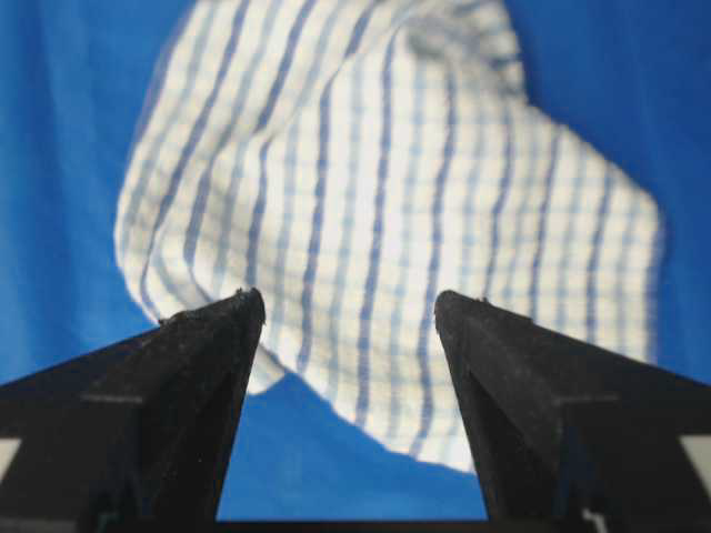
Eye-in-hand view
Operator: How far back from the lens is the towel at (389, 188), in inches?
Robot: 12.5in
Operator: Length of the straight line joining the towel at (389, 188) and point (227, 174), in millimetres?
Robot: 71mm
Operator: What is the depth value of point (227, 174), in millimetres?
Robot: 317mm
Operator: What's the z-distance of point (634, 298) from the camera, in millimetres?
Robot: 329mm
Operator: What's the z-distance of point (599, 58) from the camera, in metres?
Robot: 0.340m
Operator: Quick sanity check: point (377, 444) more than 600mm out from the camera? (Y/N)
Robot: N
